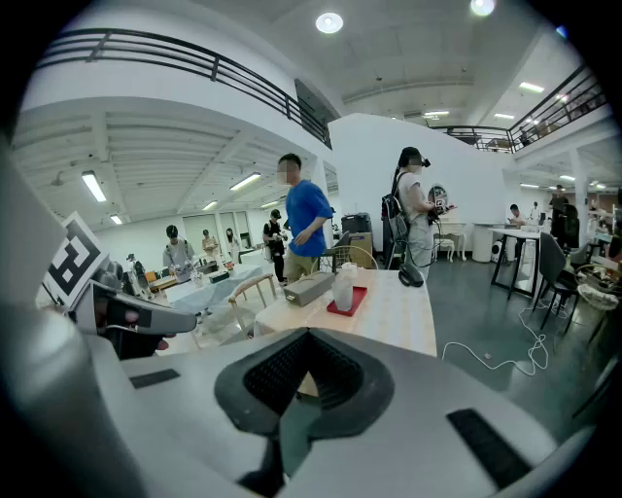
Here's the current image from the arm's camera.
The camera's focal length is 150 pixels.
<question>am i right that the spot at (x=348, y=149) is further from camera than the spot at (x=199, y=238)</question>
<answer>no</answer>
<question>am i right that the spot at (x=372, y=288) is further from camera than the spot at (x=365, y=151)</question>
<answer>no</answer>
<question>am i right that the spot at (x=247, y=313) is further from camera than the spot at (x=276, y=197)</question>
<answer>no</answer>
